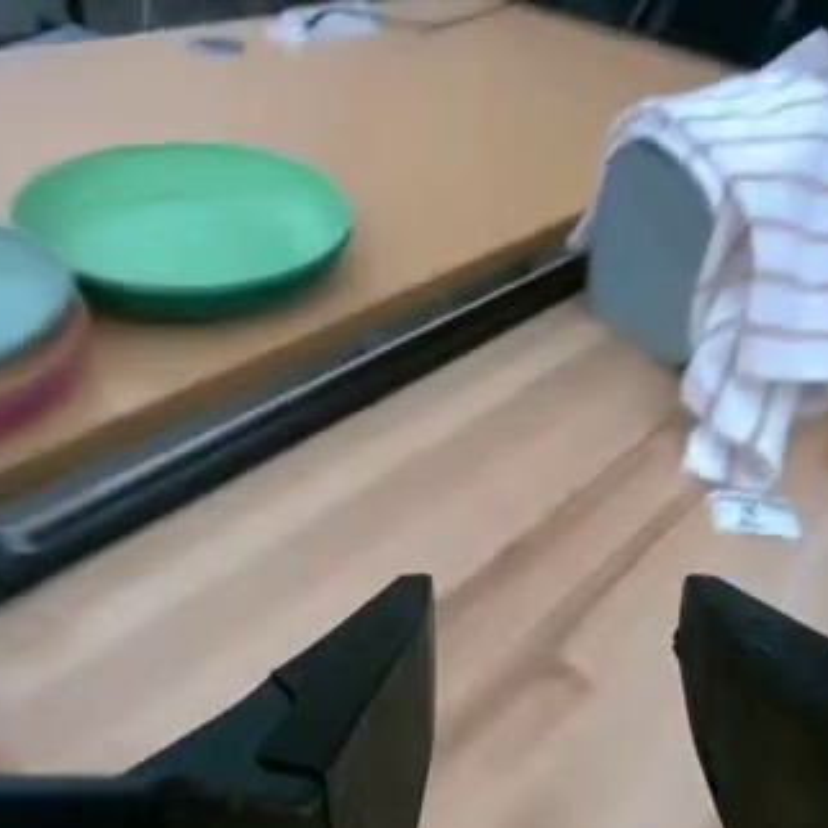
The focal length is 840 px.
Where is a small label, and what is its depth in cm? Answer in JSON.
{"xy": [747, 513], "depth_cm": 49.3}
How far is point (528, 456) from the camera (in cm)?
51.2
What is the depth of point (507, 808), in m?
0.340
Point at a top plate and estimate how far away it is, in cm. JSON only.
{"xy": [176, 219], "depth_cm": 67.3}
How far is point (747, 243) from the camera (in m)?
0.497
